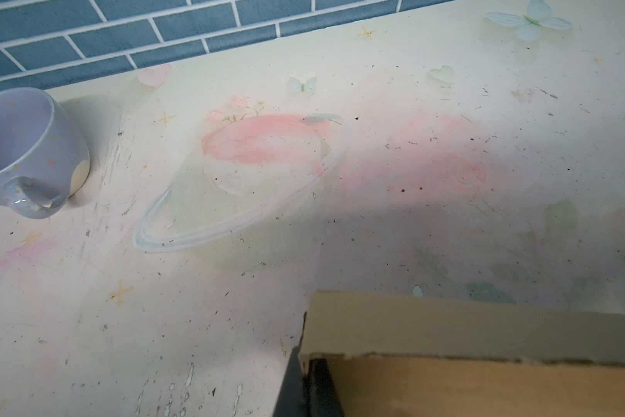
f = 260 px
1. Tell me whether the jaws would still fall short of the mug @ [15, 143] once pushed 20 centimetres along their axis.
Yep
2. In the wrist-mounted camera's frame, is an up or a down shift needed to point at the mug @ [15, 143]? Reply in plain English.
The gripper, to aim squarely at the mug @ [15, 143], must move in the image up.
3. The mug @ [15, 143], relative to the gripper: left side or right side? Reply in plain English.
To center on the mug @ [15, 143], the arm must translate left.
